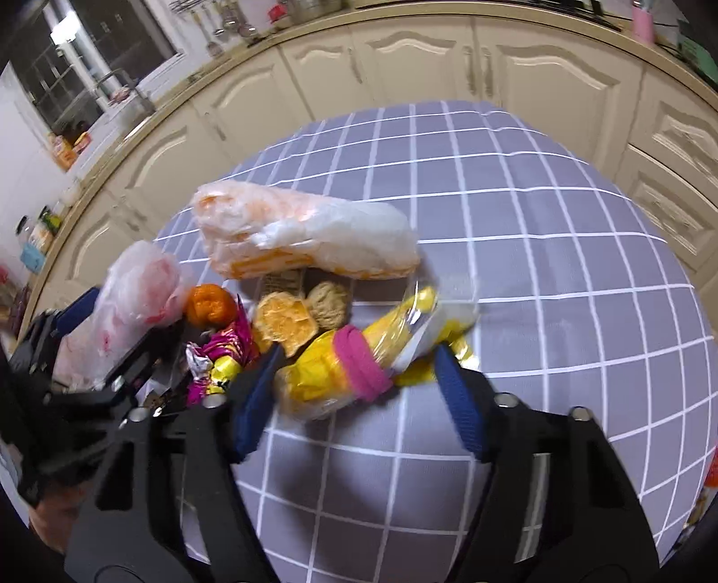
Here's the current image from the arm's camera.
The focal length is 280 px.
Estimate how far from the lens the shiny magenta foil wrapper at (224, 358) is. Answer in cm. A rough figure will do. Number only.
Answer:
11
Checking: how far is the spot at pixel (224, 360) from my camera right now in cm? A rough figure will do. Number only.
Answer:
11
Distance of the spot at pixel (277, 112) from the lens in cm? A rough figure will do. Number only.
Answer:
98
Could you check which is nearer to the camera, the spot at pixel (417, 300) or the small orange fruit at (210, 305)?
Answer:
spot at pixel (417, 300)
Say the depth of the spot at pixel (221, 407). Answer in cm. A rough figure will do. Number only.
Answer:
7
Kindly provide the distance between the shiny magenta foil wrapper at (224, 358) and the small orange fruit at (210, 305). Answer in cm. A rough figure will do. Number only.
Answer:
5
Would you say the spot at pixel (224, 94) or the spot at pixel (370, 368) is farther from the camera?
Answer:
spot at pixel (224, 94)
